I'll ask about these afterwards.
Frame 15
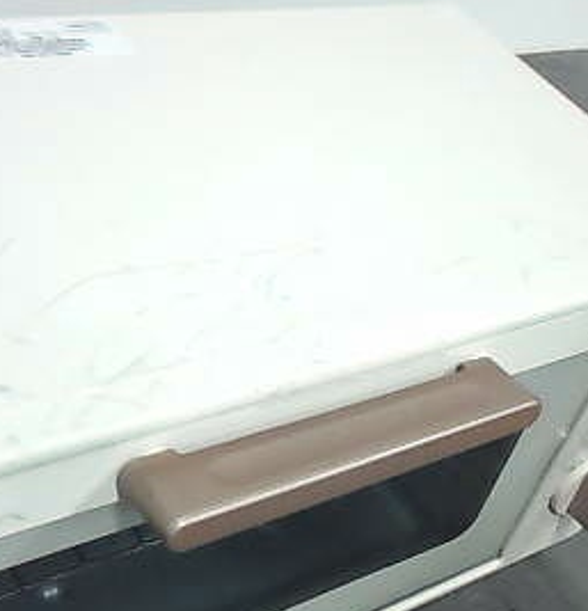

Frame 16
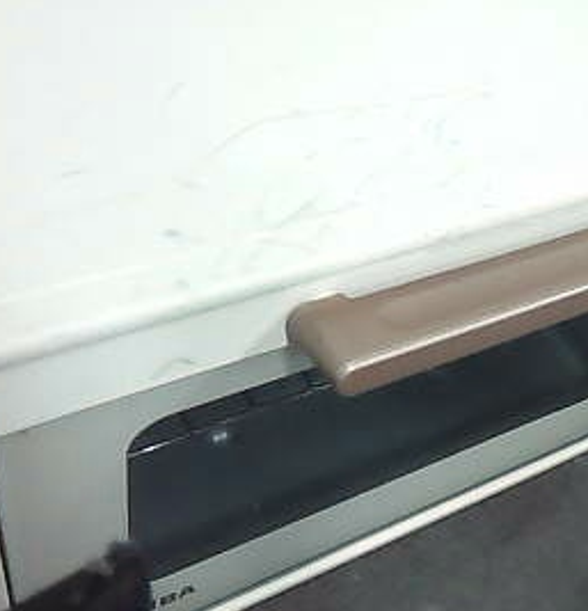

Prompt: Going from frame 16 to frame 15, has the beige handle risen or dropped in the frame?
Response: dropped

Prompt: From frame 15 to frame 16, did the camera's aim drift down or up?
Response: down

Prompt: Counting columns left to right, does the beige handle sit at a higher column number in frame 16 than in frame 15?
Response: yes

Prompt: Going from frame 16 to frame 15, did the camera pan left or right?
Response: right

